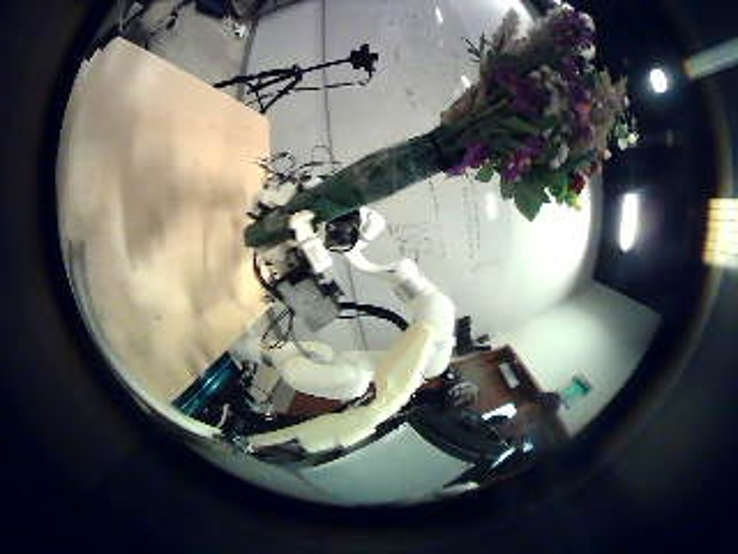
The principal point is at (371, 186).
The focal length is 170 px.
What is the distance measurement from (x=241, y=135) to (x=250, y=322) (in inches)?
25.15

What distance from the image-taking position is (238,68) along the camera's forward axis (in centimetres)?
113.1

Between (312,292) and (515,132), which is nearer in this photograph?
(515,132)

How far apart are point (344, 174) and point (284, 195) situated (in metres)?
0.09

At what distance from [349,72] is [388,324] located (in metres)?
1.97

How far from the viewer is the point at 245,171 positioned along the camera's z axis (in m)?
0.54

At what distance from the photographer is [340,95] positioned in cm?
117.1

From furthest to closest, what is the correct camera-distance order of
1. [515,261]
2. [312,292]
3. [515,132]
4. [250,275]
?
[515,261]
[250,275]
[312,292]
[515,132]

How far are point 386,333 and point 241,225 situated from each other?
1.38m

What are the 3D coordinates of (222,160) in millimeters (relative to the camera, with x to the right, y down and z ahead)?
(-461, -82, 430)

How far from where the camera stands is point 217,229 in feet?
1.25

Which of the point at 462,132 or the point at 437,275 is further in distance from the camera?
the point at 437,275

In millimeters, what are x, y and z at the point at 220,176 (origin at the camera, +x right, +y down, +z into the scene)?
(-454, -32, 418)

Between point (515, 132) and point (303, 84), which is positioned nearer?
point (515, 132)

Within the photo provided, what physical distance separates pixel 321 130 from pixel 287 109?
0.35 metres

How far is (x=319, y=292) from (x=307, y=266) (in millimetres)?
29

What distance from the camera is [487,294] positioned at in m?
1.03

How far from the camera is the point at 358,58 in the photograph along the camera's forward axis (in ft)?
2.35

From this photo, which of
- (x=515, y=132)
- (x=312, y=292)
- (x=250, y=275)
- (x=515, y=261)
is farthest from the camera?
(x=515, y=261)

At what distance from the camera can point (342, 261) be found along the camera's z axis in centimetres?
116.0

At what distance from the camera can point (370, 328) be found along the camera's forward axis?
1153 millimetres

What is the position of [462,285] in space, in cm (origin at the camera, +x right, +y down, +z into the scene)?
(64.8, 69.9, 105.4)

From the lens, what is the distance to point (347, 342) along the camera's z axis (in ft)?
3.76
